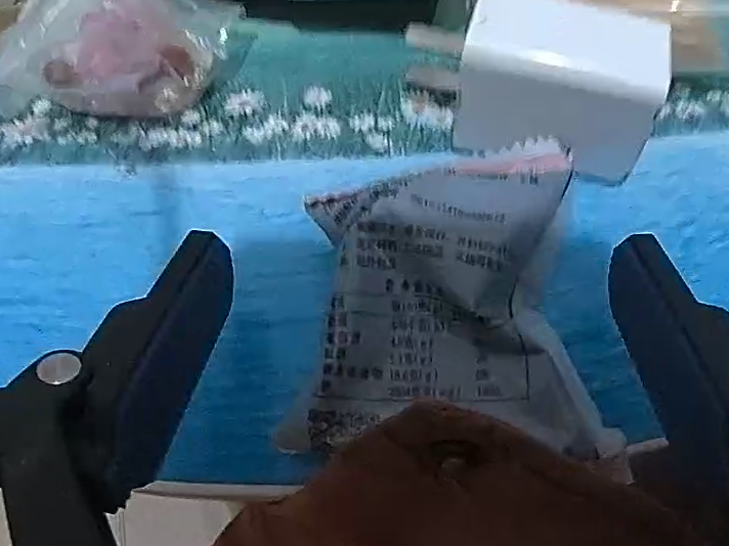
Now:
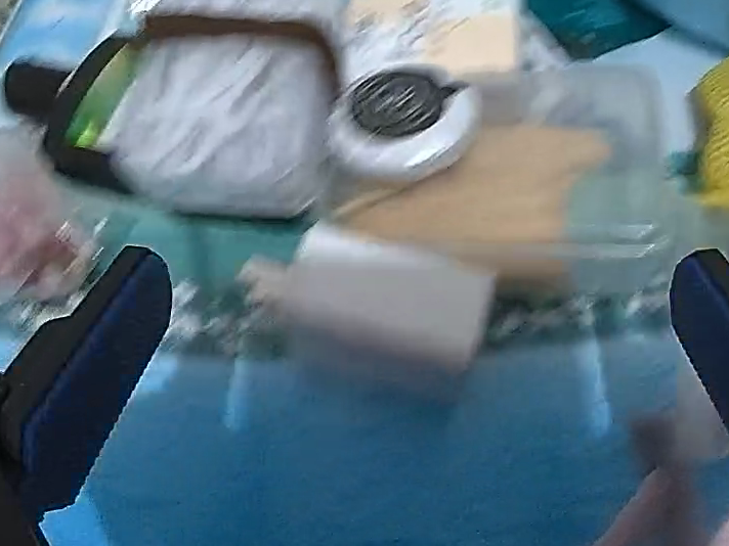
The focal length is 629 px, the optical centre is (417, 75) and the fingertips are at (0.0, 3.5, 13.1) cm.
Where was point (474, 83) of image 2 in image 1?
out of view
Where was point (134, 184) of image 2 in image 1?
out of view
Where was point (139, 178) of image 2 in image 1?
out of view
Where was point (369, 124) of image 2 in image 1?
out of view
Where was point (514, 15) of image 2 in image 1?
out of view
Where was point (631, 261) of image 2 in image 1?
out of view
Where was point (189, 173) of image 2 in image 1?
out of view
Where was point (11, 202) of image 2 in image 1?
[118, 20]
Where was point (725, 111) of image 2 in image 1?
out of view
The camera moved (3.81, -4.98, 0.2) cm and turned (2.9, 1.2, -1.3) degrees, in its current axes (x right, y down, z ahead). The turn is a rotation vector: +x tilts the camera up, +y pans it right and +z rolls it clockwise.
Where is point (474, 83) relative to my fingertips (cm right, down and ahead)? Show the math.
In image 1: out of view, so can't triangulate
Estimated depth ≈ 17.9 cm
Right of the camera = (x - centre x) · depth / focal length = (474 - 417) · 17.9 / 629 = 1.6 cm
Down from the camera = (y - centre y) · depth / focal length = (83 - 75) · 17.9 / 629 = 0.2 cm
Offset = (right, down, depth) - fingertips = (1.6, 0.2, 17.9) - (0.0, 3.5, 13.1) = (1.6, -3.3, 4.8) cm
Is that point where the fingertips would close? no
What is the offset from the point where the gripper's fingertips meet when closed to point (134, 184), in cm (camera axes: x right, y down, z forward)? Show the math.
In image 1: out of view, so can't triangulate
Estimated depth ≈ 15.7 cm
Right of the camera ≈ -7.7 cm
Down from the camera ≈ 3.0 cm
Offset = (right, down, depth) - fingertips = (-7.7, 3.0, 15.7) - (0.0, 3.5, 13.1) = (-7.7, -0.5, 2.6) cm
Is that point where the fingertips would close? no
